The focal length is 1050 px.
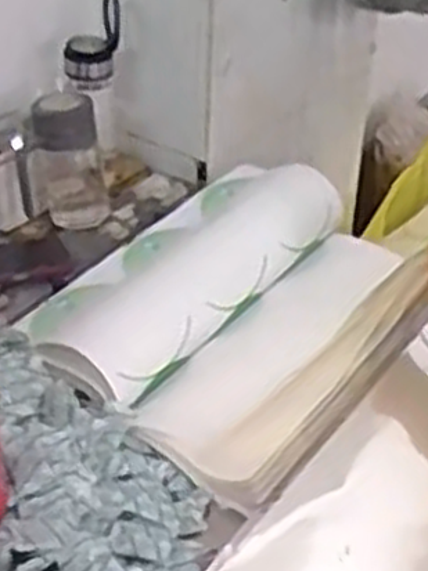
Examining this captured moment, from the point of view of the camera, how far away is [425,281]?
3.985 ft

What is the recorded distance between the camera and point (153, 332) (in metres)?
1.112

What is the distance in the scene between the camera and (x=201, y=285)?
117.1 centimetres

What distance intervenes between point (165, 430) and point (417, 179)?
880 mm

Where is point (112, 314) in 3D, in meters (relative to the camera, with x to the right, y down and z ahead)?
(-0.108, 0.032, 1.124)

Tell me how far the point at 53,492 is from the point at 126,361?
0.207 m

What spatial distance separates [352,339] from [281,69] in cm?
46.8

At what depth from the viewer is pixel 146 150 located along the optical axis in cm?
138.6

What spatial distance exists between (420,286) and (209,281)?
24.7 cm

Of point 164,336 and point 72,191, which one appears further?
point 72,191

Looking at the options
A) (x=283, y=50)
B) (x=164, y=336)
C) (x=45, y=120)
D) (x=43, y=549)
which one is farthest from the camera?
(x=283, y=50)

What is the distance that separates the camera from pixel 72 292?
46.27 inches

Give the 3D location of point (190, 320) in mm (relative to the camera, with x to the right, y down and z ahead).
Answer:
(-25, 38, 1127)

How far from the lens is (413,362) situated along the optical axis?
1172mm

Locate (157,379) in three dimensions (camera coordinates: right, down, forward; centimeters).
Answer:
(-6.0, 9.9, 109.7)

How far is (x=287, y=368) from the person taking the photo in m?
1.108

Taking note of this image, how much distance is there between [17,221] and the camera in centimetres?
129.3

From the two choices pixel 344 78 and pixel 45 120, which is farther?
pixel 344 78

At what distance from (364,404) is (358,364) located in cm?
4.4

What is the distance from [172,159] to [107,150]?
0.290ft

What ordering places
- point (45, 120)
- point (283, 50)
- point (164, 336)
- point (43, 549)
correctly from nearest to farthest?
point (43, 549), point (164, 336), point (45, 120), point (283, 50)

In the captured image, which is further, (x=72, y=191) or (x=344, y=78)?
(x=344, y=78)

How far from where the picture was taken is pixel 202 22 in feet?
4.254
